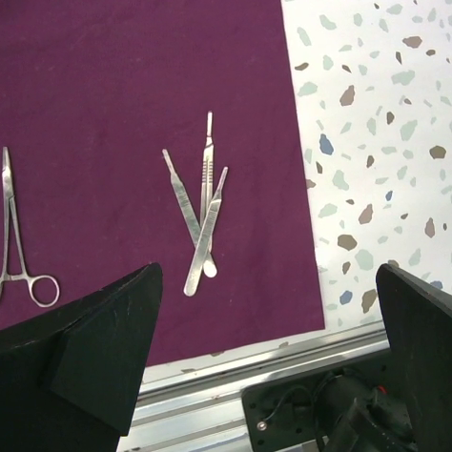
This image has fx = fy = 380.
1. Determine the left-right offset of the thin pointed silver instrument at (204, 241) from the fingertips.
6.2 centimeters left
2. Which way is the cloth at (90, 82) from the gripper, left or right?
left
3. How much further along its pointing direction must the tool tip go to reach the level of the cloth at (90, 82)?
22.2 centimeters
